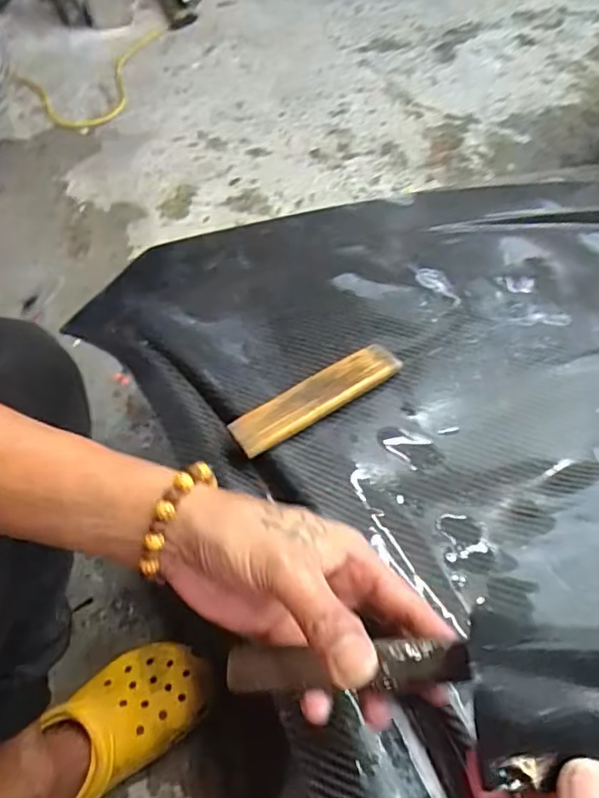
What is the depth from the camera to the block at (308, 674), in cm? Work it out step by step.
Opposite edges: (226, 666), (469, 666)
Actual size across the line of sight ~ 12.4 cm
Size in the image = 469 - 226 = 243 px
Focal length ~ 580 px
Depth = focal length * actual size / size in the image = 580 * 12.4 / 243 = 29.6 cm
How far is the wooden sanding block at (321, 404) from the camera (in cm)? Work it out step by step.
Opposite edges: (236, 444), (393, 354)
Actual size across the line of sight ~ 15.0 cm
Size in the image = sqrt((393 - 236)**2 + (444 - 354)**2) = 181 px
Depth = focal length * actual size / size in the image = 580 * 15.0 / 181 = 48.1 cm
